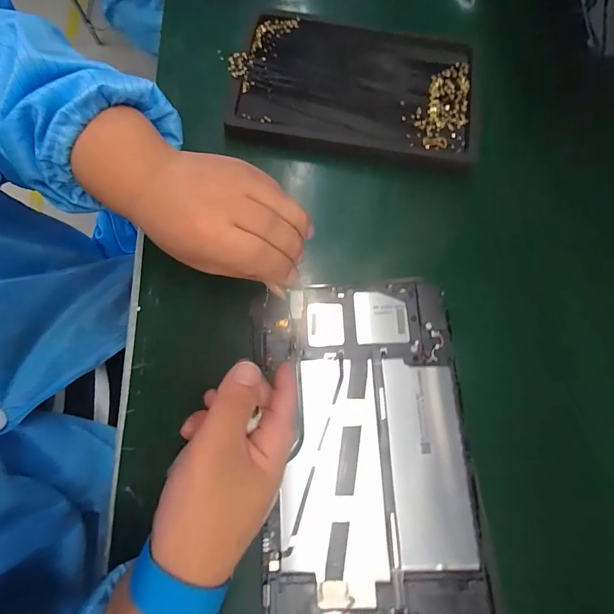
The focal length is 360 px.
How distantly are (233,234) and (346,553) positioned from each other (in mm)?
228

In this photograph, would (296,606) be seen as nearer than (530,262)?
Yes

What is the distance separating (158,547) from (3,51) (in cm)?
27.4

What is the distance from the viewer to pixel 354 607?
25.4 cm

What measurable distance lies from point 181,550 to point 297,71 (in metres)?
0.397

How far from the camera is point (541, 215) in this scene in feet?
1.587

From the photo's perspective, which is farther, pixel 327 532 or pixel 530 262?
pixel 530 262

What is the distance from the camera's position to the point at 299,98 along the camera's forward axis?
341 mm

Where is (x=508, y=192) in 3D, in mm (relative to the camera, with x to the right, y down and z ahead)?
(272, -158, 481)

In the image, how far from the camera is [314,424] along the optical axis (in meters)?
0.277

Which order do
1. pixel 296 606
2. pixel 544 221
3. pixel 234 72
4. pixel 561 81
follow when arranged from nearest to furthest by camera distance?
pixel 296 606 → pixel 234 72 → pixel 561 81 → pixel 544 221

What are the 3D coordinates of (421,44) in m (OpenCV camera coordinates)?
(0.122, -0.281, 0.357)

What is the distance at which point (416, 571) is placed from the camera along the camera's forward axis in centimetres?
26.0

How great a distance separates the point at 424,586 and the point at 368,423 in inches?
4.04

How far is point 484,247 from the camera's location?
0.521 m

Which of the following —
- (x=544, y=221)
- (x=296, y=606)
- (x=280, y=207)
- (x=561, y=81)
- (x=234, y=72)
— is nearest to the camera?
(x=280, y=207)

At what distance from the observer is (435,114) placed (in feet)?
1.113

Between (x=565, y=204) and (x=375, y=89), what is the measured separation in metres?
0.306

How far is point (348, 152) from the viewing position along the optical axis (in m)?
0.338

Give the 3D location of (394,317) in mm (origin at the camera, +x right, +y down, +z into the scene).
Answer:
(70, 7, 293)

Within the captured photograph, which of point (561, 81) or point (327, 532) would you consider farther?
point (561, 81)

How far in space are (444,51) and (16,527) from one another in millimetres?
529

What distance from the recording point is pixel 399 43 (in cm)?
35.4
